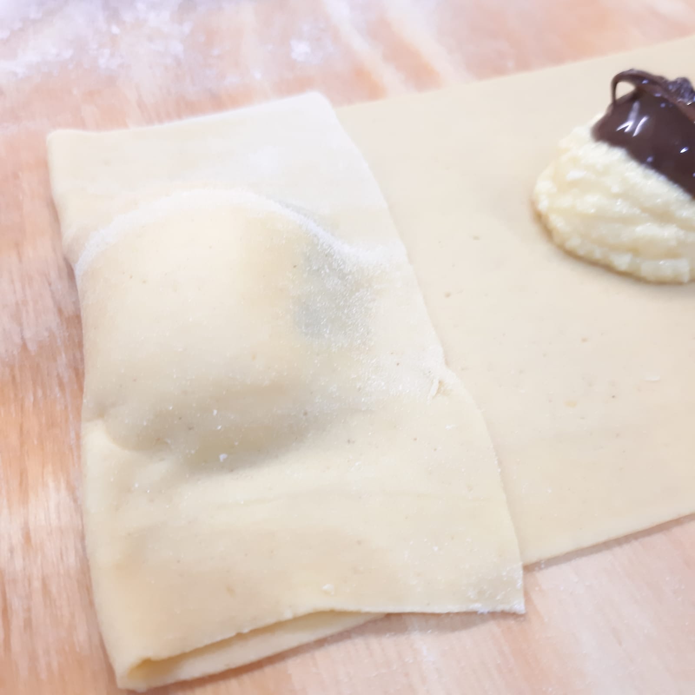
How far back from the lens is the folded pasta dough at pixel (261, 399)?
The camera is 8.1 in from the folded pasta dough at pixel (261, 399).
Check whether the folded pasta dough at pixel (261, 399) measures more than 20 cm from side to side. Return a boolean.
false
